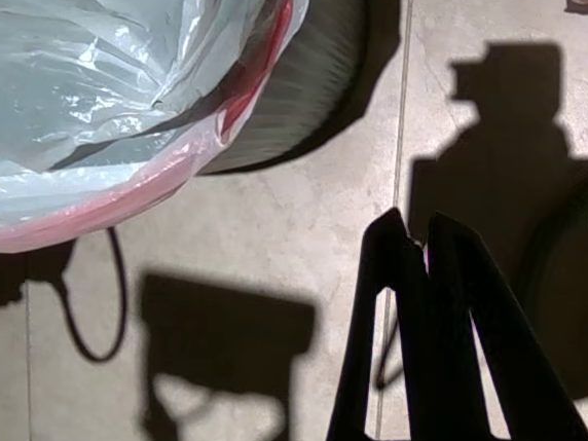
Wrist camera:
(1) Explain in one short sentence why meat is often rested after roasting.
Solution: Resting lets the juices settle back through the meat, so less is lost when it is carved.
(2) In terms of distance from the camera, does the surface at <253, 418> exceed the surface at <176, 158>?
Solution: yes
(3) The spot near <319, 43> and the surface at <153, 229>: which of them is farther from the lens?
Solution: The more distant is the surface at <153, 229>.
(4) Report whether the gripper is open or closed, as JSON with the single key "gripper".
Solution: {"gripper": "closed"}
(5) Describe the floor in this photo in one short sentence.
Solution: The floor is covered in light beige tiles with thin grout lines, and dark shadows fall across it.
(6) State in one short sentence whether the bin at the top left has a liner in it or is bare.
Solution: The bin is lined with a translucent plastic bag that has a red band around its rim.
